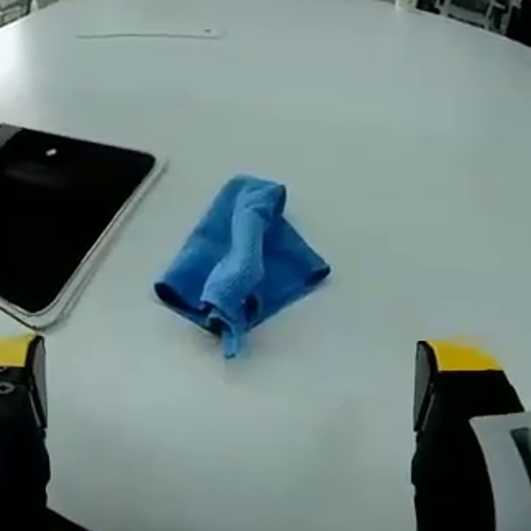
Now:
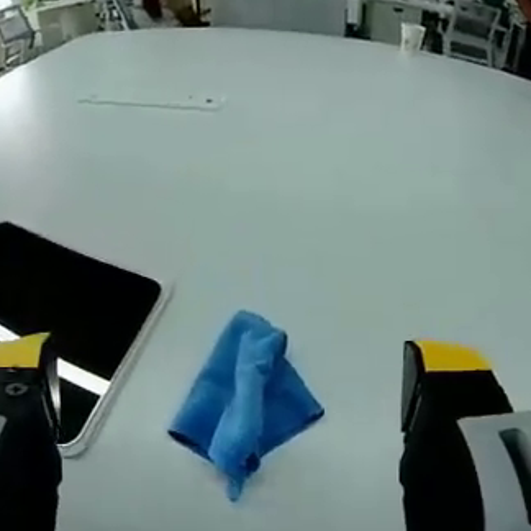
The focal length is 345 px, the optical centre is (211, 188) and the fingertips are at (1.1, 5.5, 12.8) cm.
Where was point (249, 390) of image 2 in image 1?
[248, 230]
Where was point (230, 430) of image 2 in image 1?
[227, 268]
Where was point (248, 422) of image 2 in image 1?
[247, 258]
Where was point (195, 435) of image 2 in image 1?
[186, 287]
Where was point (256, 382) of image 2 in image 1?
[255, 224]
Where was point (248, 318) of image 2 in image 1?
[245, 179]
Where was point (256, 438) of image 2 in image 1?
[255, 283]
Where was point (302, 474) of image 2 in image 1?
[306, 336]
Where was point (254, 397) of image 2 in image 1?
[254, 238]
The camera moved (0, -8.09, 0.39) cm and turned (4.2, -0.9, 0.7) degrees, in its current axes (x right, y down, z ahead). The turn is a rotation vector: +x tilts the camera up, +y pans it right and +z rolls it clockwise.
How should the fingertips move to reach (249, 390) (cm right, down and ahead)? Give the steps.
Match in image 1: (248, 230)
Lens distortion: too large to triangulate
Estimated depth ~ 18.0 cm
Right of the camera ~ 2.3 cm
Down from the camera ~ 12.1 cm
Offset = (right, down, depth) - fingertips = (2.3, 12.1, 18.0) - (1.1, 5.5, 12.8) = (1.2, 6.6, 5.2) cm
Between the fingers? no
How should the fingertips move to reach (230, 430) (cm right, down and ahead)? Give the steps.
Match in image 1: (227, 268)
Lens distortion: too large to triangulate
Estimated depth ~ 15.4 cm
Right of the camera ~ 1.0 cm
Down from the camera ~ 13.1 cm
Offset = (right, down, depth) - fingertips = (1.0, 13.1, 15.4) - (1.1, 5.5, 12.8) = (-0.1, 7.6, 2.6) cm
Between the fingers? no
